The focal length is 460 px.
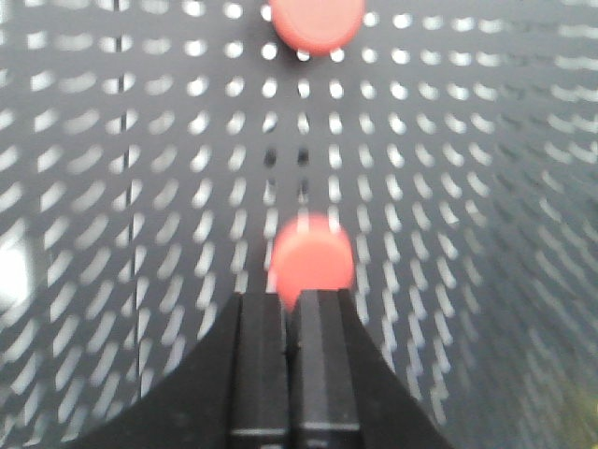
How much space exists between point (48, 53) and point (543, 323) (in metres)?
0.28

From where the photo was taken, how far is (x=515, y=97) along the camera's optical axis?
0.23 meters

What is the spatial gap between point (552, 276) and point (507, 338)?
0.139 feet

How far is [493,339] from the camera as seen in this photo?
0.26 metres

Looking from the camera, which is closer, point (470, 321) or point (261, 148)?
point (261, 148)

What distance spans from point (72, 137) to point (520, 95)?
0.695 ft

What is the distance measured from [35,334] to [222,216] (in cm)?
10.1

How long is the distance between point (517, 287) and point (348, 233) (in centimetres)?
10.3

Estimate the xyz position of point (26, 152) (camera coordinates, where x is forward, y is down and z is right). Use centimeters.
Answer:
(19.8, -2.2, -11.2)

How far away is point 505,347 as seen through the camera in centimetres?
26.4

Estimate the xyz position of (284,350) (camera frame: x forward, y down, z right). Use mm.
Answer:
(92, 29, -1)

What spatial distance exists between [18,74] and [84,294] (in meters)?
0.10

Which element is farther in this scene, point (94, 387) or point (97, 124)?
point (94, 387)

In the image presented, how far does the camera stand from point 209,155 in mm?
212

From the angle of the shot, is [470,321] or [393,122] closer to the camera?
[393,122]

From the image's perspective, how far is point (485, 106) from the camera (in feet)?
0.75

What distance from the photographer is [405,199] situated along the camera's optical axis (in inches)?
9.18

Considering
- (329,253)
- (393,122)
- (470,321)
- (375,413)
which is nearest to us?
(375,413)

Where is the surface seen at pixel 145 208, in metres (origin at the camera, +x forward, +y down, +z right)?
(0.212, 0.002, -0.066)

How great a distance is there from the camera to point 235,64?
0.21m

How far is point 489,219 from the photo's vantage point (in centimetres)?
24.4

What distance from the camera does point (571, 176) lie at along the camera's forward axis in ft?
0.80

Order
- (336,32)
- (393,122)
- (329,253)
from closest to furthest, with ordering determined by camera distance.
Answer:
(336,32) → (329,253) → (393,122)
